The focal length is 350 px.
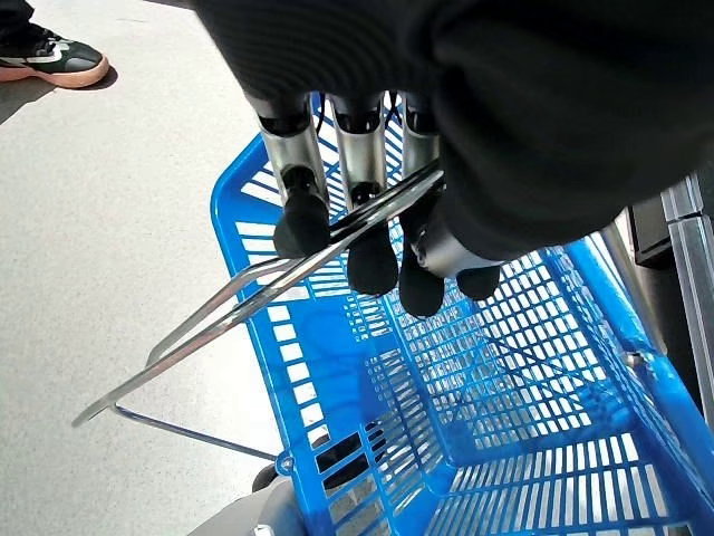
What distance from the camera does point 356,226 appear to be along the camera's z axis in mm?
118

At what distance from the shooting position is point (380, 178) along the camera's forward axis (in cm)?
13.5

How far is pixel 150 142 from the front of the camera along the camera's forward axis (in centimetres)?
77.3

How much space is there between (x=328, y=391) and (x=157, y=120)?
0.81 m

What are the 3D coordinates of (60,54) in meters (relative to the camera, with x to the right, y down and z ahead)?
(-0.668, -0.512, 0.756)

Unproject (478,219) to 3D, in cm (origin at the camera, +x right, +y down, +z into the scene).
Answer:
(2.4, -1.4, 7.4)

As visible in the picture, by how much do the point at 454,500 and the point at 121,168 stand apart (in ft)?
2.77

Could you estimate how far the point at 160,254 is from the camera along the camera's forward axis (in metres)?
0.66

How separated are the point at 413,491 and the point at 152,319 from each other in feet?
1.68

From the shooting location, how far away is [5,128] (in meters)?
0.72

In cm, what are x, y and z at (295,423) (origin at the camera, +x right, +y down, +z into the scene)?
(-5.2, 10.1, 25.9)

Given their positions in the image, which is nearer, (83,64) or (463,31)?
(463,31)

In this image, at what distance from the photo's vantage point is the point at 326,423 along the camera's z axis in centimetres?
29.8

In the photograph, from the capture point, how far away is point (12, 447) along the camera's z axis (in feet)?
1.62

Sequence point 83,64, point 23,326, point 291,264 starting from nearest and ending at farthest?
1. point 291,264
2. point 23,326
3. point 83,64

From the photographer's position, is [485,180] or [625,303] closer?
[485,180]

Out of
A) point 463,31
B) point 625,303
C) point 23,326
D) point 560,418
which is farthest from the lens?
point 23,326

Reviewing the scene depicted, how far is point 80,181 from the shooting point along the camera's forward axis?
0.70 metres

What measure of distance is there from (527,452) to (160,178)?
0.81 meters

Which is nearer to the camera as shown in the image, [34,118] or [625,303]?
[625,303]

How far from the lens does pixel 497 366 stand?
399mm

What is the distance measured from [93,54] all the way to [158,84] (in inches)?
5.43

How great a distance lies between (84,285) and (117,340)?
0.12m
